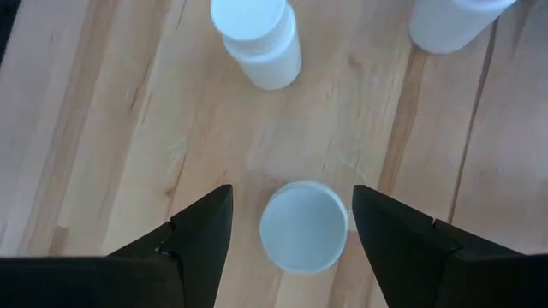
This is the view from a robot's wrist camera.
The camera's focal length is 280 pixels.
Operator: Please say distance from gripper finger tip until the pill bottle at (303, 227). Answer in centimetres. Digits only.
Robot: 1.1
